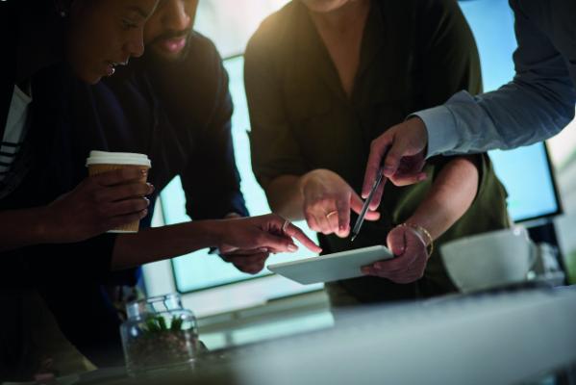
please estimate depth for the stylus pen @ 367,204
Report lengths in m. Answer: Depth: 1.56 metres.
Depth estimate for the point at 260,226, please. Report lengths in m. Answer: It's 1.63 metres away.
Give the depth of the shirt cuff @ 438,130 relative to the camera. Report lengths in m. Answer: 1.57 metres from the camera.
what is distance of the white tablet @ 331,265 to the camera
Report lengths in m. Answer: Its depth is about 1.42 metres.
Estimate depth: the disposable coffee cup @ 116,164. Report lengths in m. Answer: Somewhere near 1.45 metres.
Where along the depth axis is the white plastic lid @ 117,158, counting from the camera? Report lengths in m. Answer: 1.46 metres, roughly.
Say how far the stylus pen @ 367,204 is from the disposable coffee cup @ 116,164. Report lengths in m. Answer: ~0.40 metres
